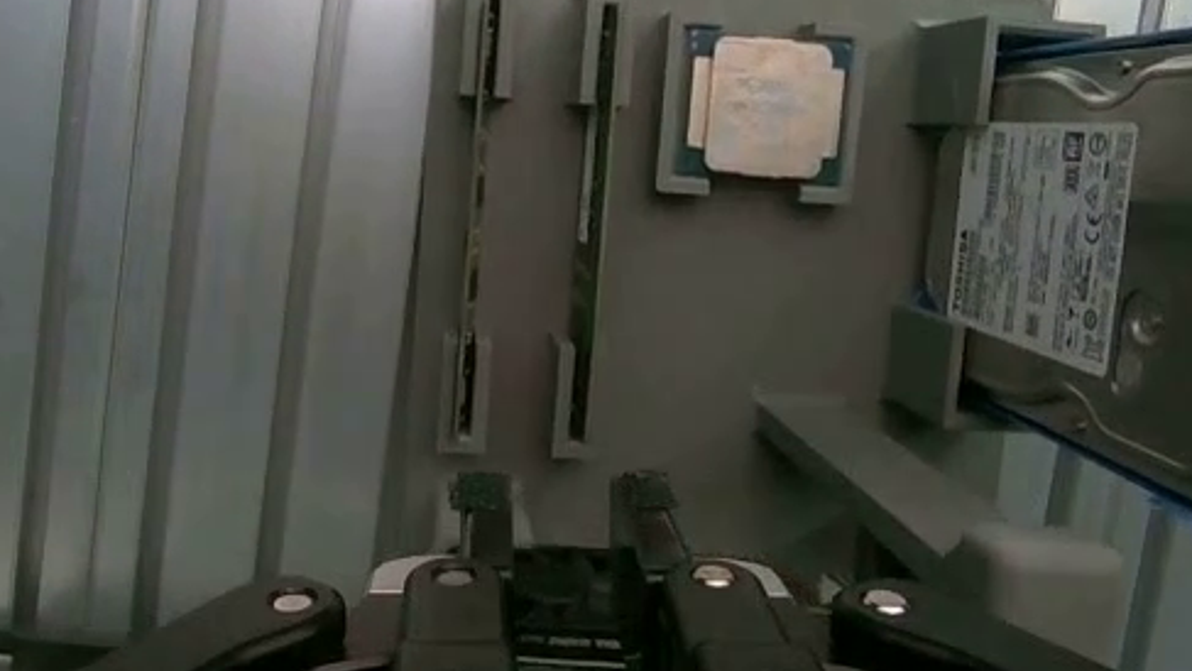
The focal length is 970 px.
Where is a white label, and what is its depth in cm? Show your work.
Position in the image: (1046, 184)
Opposite edges: (1027, 347), (1052, 123)
Size in the image = sqrt((1052 - 1027)^2 + (347 - 123)^2) = 225 px
Physical size: about 6.1 cm
Distance from the camera = focal length * physical size / size in the image = 970 * 6.1 / 225 = 26.3 cm
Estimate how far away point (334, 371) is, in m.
0.32
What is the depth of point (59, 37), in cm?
30.8
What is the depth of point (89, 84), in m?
0.31
